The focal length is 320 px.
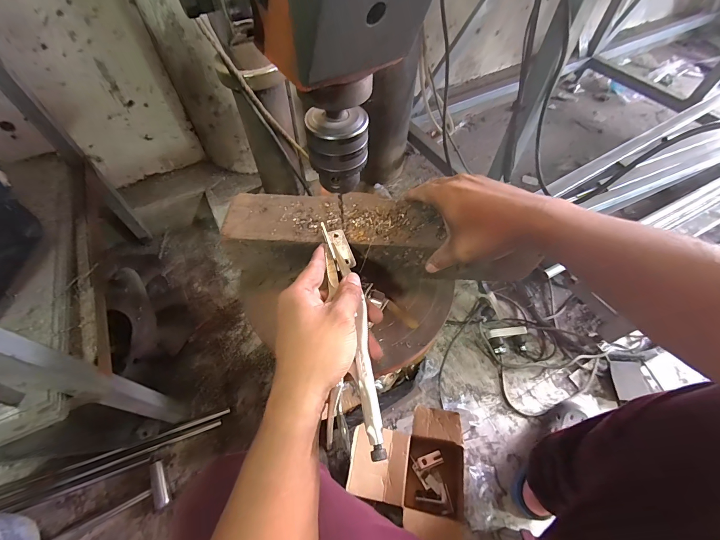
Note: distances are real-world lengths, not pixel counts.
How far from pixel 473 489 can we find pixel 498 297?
1.827 ft

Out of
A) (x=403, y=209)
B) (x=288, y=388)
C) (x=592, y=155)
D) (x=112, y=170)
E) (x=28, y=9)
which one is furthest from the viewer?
(x=592, y=155)

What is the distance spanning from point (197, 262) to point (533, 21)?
45.61 inches

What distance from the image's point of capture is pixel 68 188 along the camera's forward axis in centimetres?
79.1

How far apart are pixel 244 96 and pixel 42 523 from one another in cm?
104.6

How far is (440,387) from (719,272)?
728mm

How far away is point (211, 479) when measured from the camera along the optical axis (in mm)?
360

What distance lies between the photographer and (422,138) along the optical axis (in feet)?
4.114

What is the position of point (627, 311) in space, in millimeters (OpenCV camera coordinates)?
(251, 39, 300)

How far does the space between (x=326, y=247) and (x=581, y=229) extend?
25.2 centimetres

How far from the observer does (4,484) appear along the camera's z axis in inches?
30.94

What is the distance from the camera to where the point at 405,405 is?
0.882m

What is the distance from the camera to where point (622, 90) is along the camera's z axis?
1.674m

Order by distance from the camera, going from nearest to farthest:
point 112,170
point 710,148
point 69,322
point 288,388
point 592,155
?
point 288,388, point 69,322, point 112,170, point 710,148, point 592,155

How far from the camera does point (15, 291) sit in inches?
23.65

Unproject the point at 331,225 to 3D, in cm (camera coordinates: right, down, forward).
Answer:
(-3.7, -5.9, 41.8)

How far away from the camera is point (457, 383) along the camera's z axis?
2.961 ft

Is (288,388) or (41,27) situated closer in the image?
(288,388)

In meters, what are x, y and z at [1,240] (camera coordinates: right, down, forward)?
(-0.656, -0.054, 0.580)

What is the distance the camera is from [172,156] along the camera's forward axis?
112.1cm

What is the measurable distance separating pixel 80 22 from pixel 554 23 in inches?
43.06

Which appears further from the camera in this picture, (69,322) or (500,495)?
(500,495)

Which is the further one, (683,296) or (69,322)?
(69,322)
